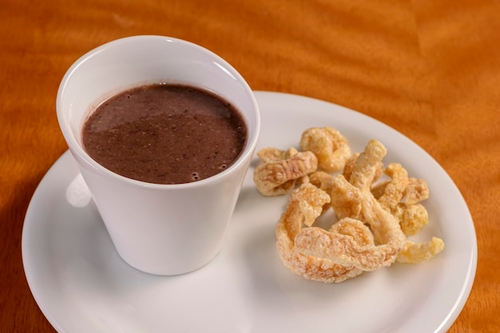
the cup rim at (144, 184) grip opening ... 7.9 cm
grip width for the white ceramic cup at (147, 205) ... 7.3 cm
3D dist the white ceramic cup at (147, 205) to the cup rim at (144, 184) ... 1.2 cm
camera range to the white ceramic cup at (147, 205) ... 39.6 cm
